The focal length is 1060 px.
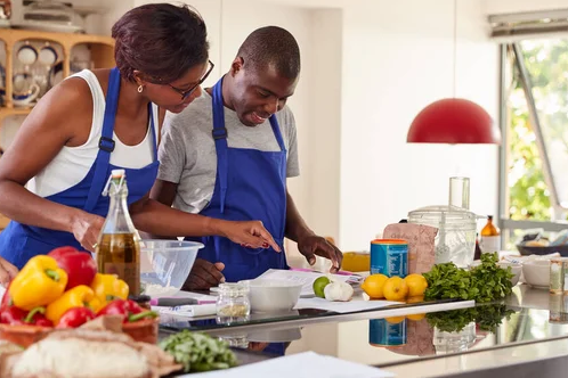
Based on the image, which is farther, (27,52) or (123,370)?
(27,52)

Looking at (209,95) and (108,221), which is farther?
(209,95)

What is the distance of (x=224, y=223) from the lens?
3.00 meters

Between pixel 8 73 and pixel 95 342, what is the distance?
5382 millimetres

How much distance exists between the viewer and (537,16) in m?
9.03

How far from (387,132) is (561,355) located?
21.3ft

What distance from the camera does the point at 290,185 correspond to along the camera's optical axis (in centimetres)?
841

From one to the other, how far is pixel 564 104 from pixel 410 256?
22.3ft

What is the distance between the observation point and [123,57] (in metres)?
2.81

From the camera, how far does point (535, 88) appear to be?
9.61 meters

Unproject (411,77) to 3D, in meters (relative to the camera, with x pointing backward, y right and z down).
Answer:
(-8.84, 1.06, -0.93)

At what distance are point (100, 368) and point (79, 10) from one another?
6.06m

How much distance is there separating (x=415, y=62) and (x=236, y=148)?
572cm

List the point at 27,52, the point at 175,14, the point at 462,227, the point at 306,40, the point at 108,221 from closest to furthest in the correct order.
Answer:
the point at 108,221 < the point at 175,14 < the point at 462,227 < the point at 27,52 < the point at 306,40

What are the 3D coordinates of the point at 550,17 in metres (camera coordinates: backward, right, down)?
(-8.93, 2.26, -1.45)

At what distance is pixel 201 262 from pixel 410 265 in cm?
61

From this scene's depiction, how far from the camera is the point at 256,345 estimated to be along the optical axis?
2.20 metres

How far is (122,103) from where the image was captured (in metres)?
2.97

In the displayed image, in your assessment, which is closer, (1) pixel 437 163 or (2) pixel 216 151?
(2) pixel 216 151

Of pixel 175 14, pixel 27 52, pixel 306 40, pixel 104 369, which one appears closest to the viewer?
pixel 104 369

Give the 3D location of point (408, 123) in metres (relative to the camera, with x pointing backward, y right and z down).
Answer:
(-8.77, 1.04, -0.54)

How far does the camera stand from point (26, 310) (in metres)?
1.97

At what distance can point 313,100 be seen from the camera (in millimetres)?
8498
